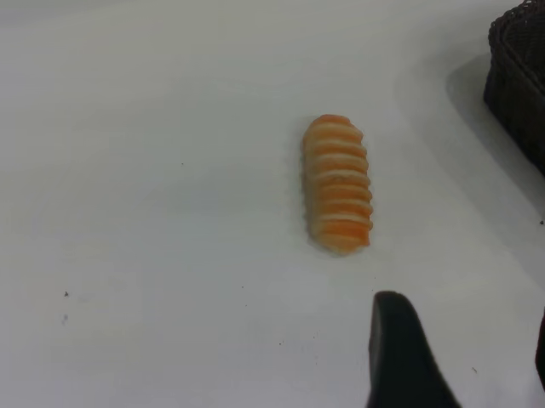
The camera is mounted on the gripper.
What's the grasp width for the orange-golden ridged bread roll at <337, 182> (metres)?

0.063 m

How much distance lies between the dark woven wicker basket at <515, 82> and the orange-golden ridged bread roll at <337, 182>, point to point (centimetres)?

21.1 cm

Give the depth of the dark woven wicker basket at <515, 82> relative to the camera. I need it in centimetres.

53.0 cm

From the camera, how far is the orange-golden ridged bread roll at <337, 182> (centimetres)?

49.5 cm

